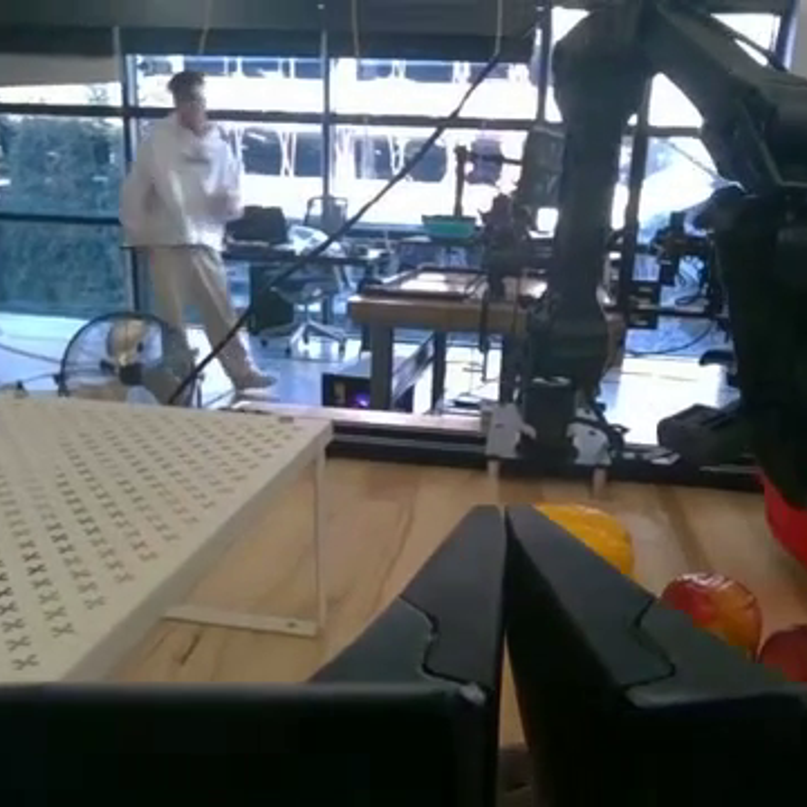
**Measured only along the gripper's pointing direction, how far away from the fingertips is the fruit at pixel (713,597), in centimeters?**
25.3 cm more.

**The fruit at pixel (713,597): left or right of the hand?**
Looks like right.

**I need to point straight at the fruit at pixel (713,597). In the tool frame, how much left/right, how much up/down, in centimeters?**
Go 14.0 cm right and 18.3 cm down.

